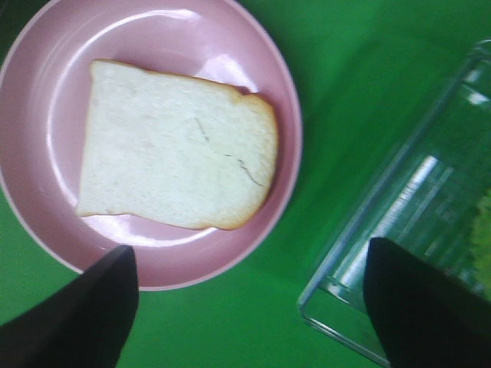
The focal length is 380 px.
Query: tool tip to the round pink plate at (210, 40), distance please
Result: Looks like 6.9 in.
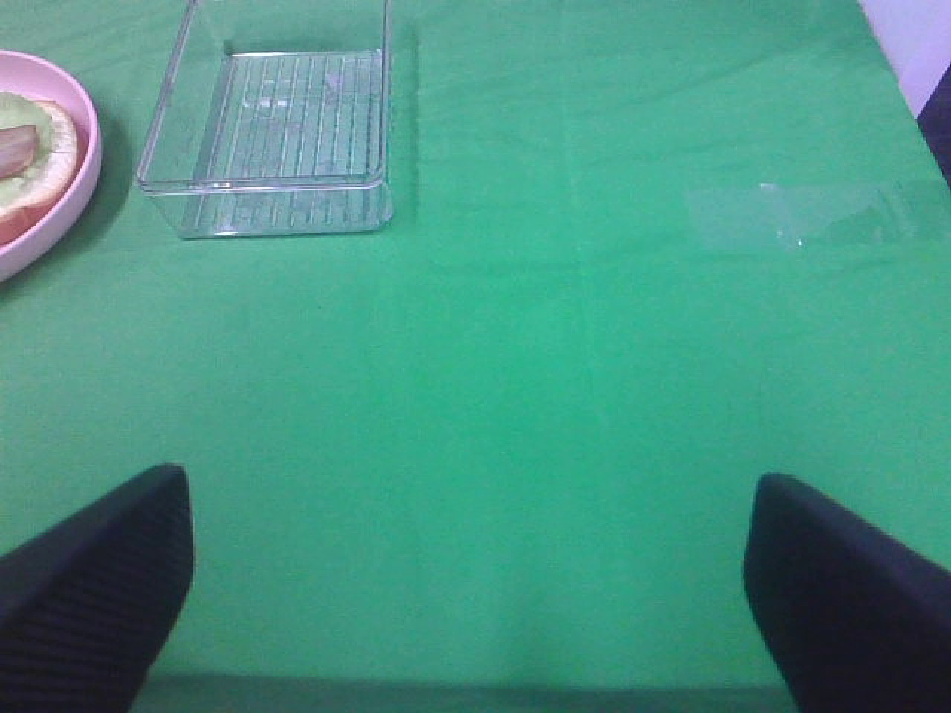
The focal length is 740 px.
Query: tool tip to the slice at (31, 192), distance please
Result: Looks like 16.1 in.
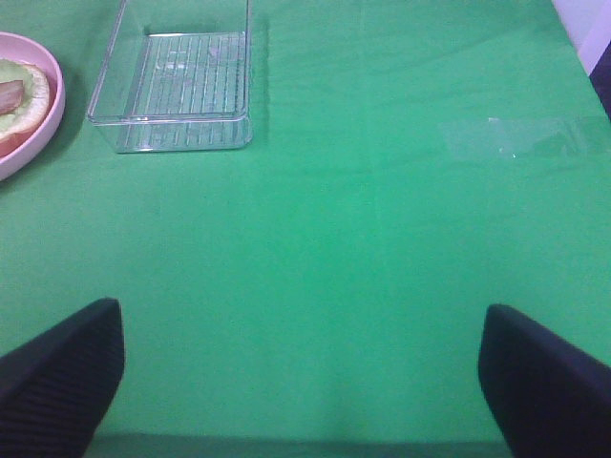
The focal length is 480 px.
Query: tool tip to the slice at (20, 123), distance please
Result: Looks like 16.0 in.
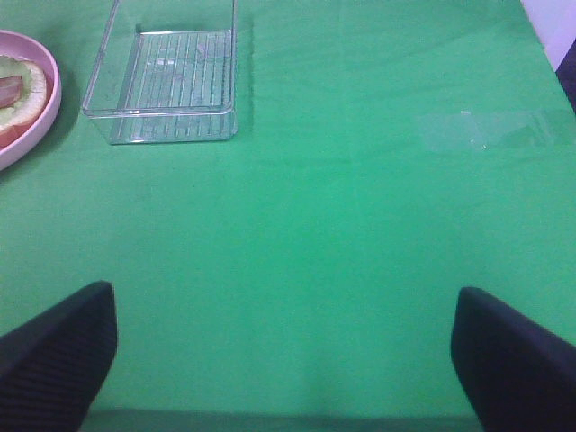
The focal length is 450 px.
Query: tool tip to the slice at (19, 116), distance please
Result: Looks like 16.1 in.
